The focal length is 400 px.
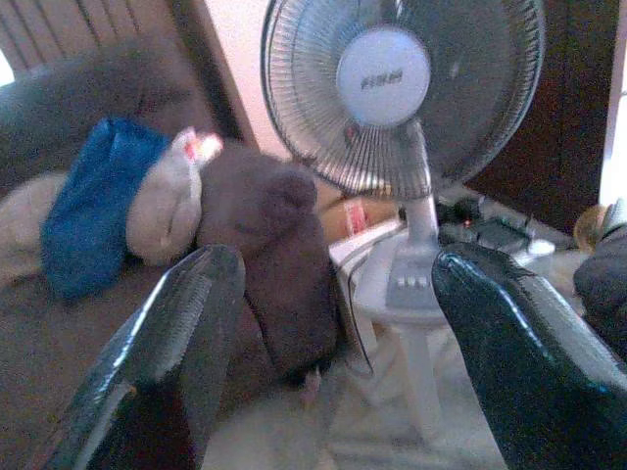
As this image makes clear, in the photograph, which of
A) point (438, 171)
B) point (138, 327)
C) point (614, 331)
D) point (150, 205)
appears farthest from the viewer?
point (150, 205)

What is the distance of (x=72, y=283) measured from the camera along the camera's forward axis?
82.2 cm

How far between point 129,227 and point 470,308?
0.88 meters

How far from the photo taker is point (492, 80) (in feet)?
1.60

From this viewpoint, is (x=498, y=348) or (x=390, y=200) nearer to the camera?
(x=498, y=348)

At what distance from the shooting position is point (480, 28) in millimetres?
475

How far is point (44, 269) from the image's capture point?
32.89 inches

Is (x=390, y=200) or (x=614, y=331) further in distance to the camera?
(x=390, y=200)

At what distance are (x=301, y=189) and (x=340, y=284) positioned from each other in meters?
0.25

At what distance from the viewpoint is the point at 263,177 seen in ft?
2.74

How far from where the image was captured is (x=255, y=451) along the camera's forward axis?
2.979ft

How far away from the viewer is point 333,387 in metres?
1.01

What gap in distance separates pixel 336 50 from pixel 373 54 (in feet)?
0.36

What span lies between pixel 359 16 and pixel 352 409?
826 mm

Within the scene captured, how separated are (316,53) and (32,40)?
3.503 ft

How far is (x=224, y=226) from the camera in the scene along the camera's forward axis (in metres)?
0.80

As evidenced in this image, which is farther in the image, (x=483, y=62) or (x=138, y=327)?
(x=483, y=62)

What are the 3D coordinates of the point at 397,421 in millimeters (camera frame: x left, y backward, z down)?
(-184, -888, 421)

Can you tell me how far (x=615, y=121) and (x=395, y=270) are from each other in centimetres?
74.3

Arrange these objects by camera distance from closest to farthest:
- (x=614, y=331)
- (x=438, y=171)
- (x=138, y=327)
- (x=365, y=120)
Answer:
1. (x=138, y=327)
2. (x=614, y=331)
3. (x=365, y=120)
4. (x=438, y=171)

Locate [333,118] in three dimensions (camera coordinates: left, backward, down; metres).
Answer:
(-0.024, -0.530, -0.156)

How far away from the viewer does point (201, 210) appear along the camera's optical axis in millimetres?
859

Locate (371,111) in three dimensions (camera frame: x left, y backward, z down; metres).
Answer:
(-0.066, -0.466, -0.147)
